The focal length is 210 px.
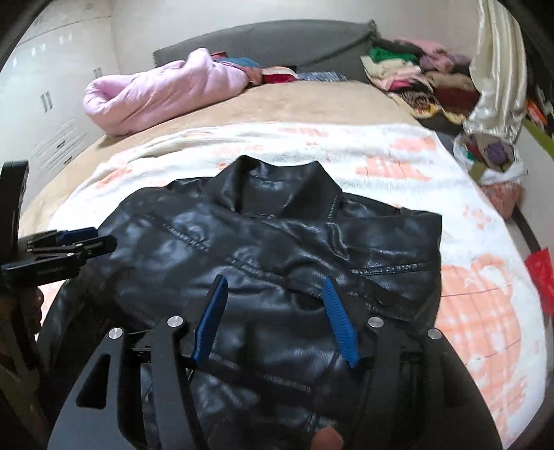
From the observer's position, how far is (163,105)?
0.762 m

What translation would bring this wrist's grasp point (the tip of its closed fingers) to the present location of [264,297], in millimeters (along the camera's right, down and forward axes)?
(-11, 18, 31)

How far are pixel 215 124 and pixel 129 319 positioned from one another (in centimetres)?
63.7

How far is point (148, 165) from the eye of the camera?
435mm

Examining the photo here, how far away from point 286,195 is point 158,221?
16.8 centimetres

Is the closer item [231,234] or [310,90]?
[231,234]

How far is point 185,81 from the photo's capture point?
73.8 cm

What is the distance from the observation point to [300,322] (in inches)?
5.49

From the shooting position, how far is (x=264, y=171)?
330 mm

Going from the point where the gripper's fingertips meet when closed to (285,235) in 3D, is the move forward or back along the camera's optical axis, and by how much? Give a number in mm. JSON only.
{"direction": "forward", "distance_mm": 65}

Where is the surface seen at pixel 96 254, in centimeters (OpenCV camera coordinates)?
(-17.5, 2.6, 15.1)

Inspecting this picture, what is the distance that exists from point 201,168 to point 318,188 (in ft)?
0.814

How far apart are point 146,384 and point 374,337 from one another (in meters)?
0.170

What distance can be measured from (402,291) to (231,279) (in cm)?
14.4

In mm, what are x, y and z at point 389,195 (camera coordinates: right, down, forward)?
(169, -48, 282)

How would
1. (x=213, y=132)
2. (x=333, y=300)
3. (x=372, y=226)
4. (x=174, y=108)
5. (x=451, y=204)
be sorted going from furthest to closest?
1. (x=174, y=108)
2. (x=213, y=132)
3. (x=451, y=204)
4. (x=372, y=226)
5. (x=333, y=300)

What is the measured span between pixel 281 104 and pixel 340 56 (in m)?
1.156

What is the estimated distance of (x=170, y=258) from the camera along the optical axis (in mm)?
198

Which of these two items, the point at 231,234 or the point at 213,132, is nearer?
the point at 231,234

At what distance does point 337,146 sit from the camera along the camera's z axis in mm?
394

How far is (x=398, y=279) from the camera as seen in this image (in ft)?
0.501

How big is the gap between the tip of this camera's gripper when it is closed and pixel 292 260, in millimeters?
47

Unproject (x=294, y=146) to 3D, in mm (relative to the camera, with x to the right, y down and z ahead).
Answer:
(37, -161, 401)

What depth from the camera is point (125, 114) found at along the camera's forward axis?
0.719 meters

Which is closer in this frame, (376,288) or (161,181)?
(376,288)

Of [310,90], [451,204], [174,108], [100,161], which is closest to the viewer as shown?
[451,204]

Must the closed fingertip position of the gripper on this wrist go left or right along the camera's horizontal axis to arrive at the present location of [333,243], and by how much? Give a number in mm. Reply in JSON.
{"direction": "right", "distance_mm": 50}
